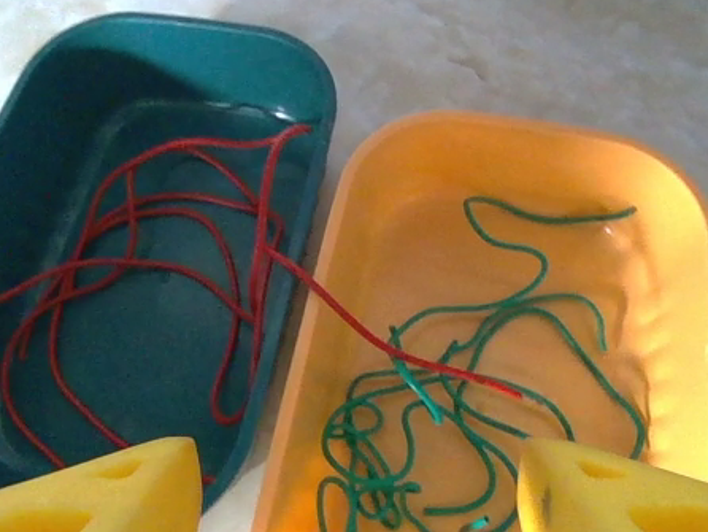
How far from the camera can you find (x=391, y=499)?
28.2 centimetres

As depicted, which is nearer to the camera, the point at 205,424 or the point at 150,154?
the point at 205,424

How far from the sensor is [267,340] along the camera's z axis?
9.97 inches

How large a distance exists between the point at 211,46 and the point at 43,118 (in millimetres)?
96

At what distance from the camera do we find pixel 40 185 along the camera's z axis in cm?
32.8

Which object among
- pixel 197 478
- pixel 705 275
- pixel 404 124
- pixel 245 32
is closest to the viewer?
pixel 197 478

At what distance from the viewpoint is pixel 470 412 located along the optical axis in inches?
11.60

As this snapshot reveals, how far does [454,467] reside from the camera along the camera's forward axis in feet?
0.96

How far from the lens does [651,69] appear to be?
1.216ft

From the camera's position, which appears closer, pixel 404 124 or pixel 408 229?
pixel 404 124

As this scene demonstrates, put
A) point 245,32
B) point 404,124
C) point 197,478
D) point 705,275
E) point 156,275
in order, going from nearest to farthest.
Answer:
point 197,478, point 705,275, point 404,124, point 245,32, point 156,275

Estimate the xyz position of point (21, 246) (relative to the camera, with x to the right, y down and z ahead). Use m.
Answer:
(-0.172, -0.010, 0.322)

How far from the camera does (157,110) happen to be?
0.37m

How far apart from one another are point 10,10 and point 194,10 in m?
0.13

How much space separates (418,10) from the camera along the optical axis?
39.7 centimetres

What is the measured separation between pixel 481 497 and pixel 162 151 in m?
0.25

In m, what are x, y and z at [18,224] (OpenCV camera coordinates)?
(-0.172, -0.021, 0.317)

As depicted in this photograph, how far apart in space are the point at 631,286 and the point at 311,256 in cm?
16.2

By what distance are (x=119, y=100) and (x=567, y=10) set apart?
0.934 feet

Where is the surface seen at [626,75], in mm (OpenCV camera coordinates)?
(165, -115, 370)

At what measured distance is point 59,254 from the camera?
340 millimetres

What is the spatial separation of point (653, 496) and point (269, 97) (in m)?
0.32

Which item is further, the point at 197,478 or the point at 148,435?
the point at 148,435
